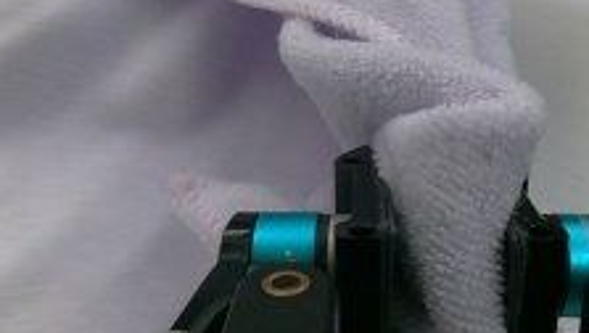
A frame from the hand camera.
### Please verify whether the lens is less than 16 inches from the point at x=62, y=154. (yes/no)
yes

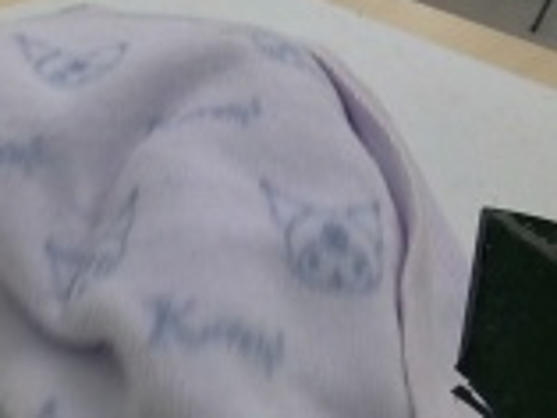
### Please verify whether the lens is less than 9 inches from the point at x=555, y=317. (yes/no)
yes

